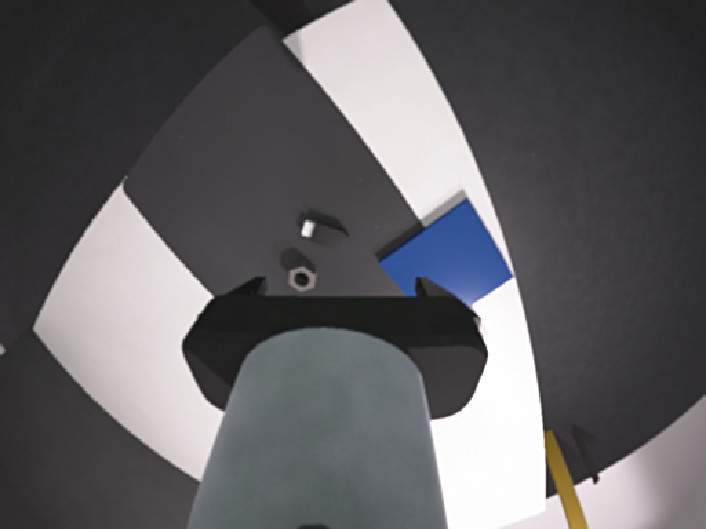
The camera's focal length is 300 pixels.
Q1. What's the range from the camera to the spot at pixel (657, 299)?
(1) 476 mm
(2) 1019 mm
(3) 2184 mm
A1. 2

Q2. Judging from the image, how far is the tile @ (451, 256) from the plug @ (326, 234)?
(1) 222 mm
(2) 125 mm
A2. 2

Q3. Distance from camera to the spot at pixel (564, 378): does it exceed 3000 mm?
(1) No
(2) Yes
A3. 1

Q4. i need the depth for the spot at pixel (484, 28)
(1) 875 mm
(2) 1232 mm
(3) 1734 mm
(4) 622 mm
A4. 4

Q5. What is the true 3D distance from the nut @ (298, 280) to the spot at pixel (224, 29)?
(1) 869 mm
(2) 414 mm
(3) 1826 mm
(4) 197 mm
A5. 1

